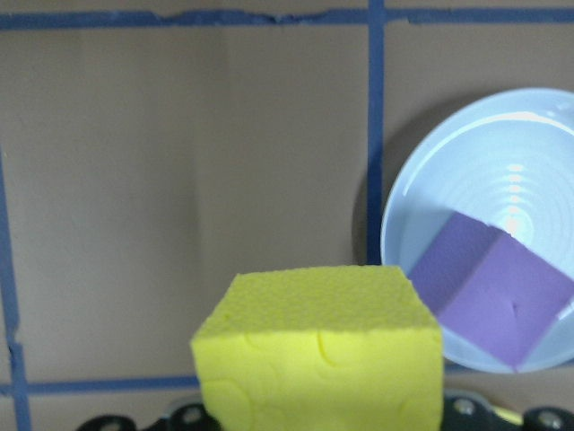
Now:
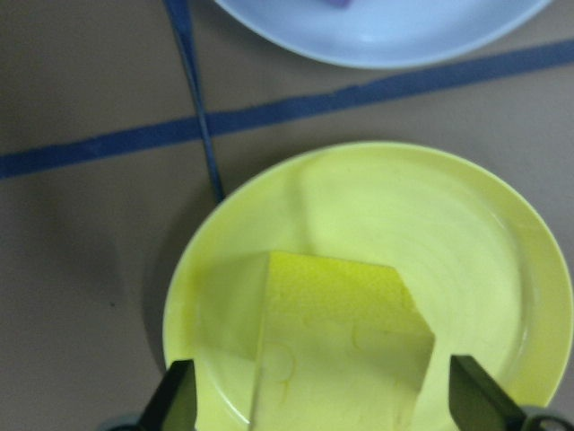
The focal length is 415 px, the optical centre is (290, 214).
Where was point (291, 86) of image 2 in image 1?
hidden
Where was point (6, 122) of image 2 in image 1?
hidden
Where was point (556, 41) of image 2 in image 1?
out of view
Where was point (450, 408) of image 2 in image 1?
on the gripper
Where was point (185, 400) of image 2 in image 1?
on the gripper
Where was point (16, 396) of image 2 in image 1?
out of view
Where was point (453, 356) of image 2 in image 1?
on the gripper
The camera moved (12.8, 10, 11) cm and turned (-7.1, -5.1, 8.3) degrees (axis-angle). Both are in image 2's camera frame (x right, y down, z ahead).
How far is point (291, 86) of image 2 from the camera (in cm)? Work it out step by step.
In image 1: hidden, so can't triangulate
Estimated depth ≈ 18.4 cm
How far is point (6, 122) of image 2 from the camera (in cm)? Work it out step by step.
In image 1: hidden, so can't triangulate
Estimated depth ≈ 18.6 cm
